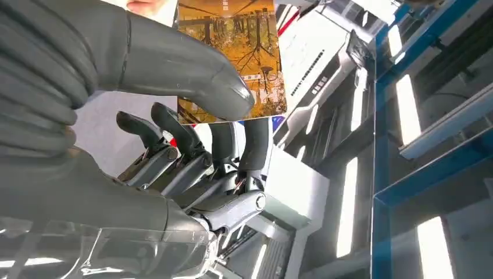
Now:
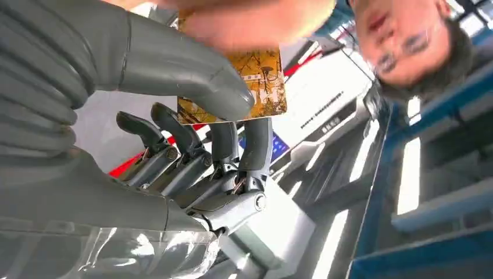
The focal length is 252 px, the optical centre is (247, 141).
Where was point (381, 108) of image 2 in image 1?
[365, 55]
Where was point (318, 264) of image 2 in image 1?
[342, 211]
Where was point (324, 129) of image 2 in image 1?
[314, 91]
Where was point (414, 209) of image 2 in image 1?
[418, 137]
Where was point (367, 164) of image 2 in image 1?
[364, 112]
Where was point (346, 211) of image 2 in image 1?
[355, 159]
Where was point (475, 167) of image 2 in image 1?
[464, 88]
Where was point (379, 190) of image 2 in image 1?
[382, 132]
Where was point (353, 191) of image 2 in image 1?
[357, 140]
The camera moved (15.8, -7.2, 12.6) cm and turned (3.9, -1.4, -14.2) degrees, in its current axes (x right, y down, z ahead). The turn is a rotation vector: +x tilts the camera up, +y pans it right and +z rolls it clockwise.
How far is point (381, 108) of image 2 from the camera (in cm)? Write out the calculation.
Match in image 1: (365, 55)
Lens distortion: small
Corrected for the turn = (365, 55) rotated by (-3.9, 1.4, 14.2) degrees = (386, 105)
Shift in x = 386 − 381 = 5 px, too small to triangulate
Depth by eye ≈ 456.6 cm
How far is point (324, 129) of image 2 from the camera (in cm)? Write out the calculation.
Match in image 1: (314, 91)
Lens distortion: small
Corrected for the turn = (314, 91) rotated by (-3.9, 1.4, 14.2) degrees = (328, 127)
Shift in x = 328 − 324 = 4 px, too small to triangulate
Depth by eye ≈ 659.4 cm
